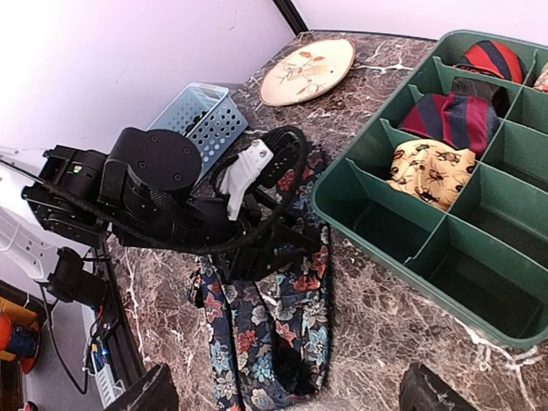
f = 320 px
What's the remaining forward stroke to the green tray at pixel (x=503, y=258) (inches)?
5 inches
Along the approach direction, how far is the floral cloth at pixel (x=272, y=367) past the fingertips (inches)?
5 inches
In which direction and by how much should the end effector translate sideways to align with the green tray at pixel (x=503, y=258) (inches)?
right: 7 inches
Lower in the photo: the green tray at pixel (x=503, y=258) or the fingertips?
the fingertips
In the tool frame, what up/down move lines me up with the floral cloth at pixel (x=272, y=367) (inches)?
down: 6 inches
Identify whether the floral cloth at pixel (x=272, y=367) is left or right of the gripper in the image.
left
